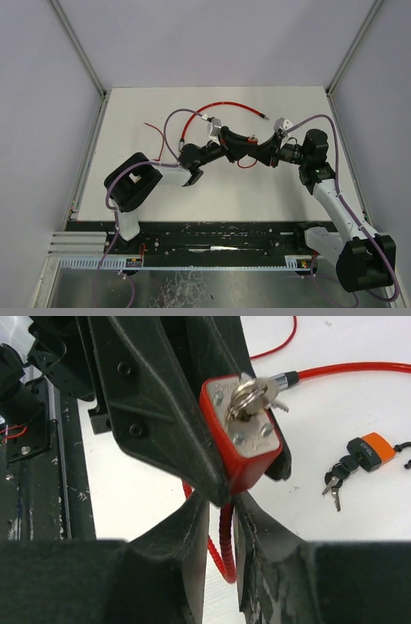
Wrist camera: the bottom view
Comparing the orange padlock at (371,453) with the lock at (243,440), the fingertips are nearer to the lock.
